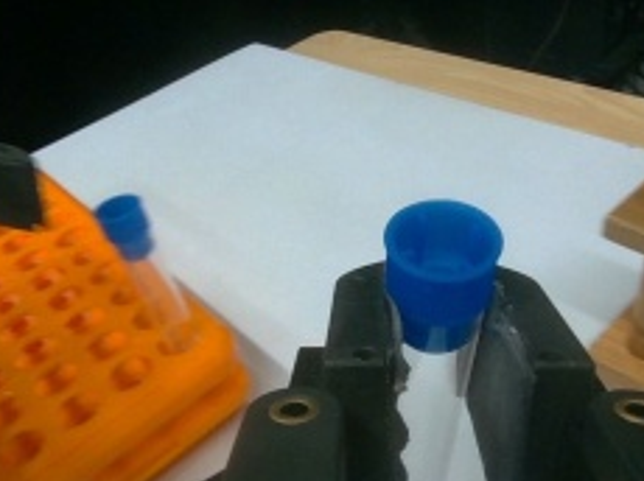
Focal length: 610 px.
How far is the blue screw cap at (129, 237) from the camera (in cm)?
21.0
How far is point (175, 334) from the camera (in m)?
0.237
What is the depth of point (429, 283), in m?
0.071
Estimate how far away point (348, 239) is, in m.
0.358
